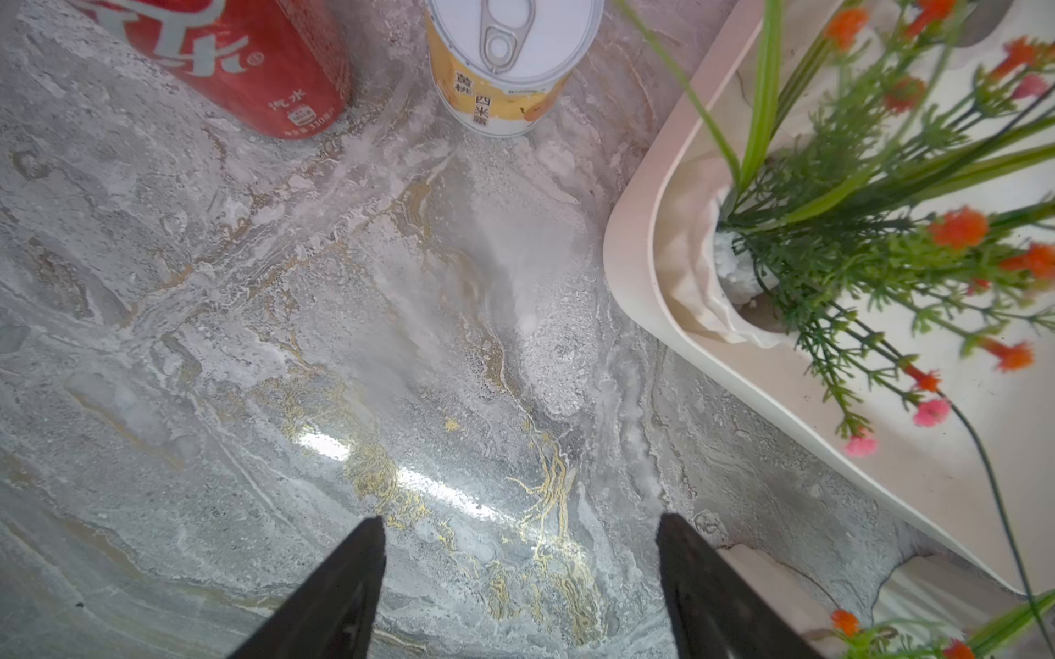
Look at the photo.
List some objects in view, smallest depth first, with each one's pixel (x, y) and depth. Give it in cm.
red soda can: [282, 67], 13.4 cm
yellow tin can: [499, 66], 15.2 cm
white flower pot: [690, 286], 16.7 cm

